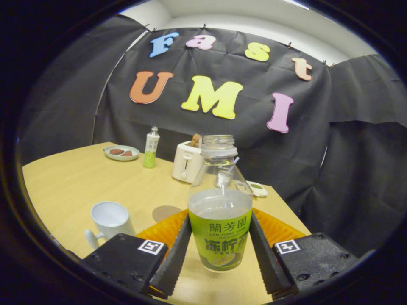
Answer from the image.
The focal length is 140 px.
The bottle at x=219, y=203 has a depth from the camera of 9.8 cm.
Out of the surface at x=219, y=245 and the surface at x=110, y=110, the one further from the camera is the surface at x=110, y=110.
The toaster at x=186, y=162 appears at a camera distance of 50.0 cm.
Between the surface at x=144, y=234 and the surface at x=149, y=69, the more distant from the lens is the surface at x=149, y=69.
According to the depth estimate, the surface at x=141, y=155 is 70.0 cm from the camera.
